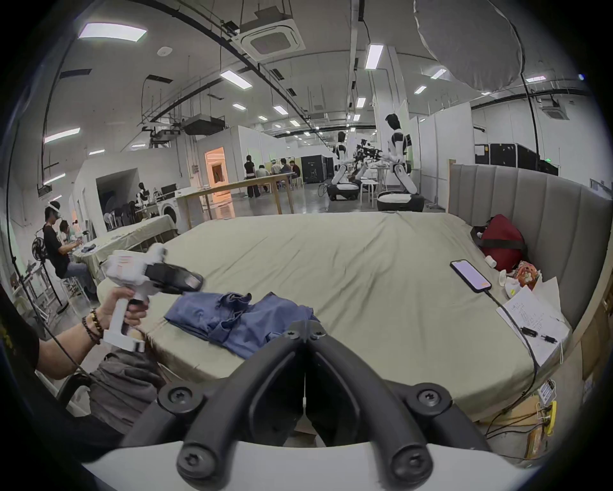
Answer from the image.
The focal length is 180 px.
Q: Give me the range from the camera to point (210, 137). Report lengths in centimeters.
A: 621.9
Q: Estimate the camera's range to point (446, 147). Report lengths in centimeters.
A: 209.1
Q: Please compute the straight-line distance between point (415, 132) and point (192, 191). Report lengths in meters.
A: 4.681
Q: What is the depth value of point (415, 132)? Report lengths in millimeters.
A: 3096
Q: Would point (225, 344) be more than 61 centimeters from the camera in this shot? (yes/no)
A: no
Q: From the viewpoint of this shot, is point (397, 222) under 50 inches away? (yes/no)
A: yes
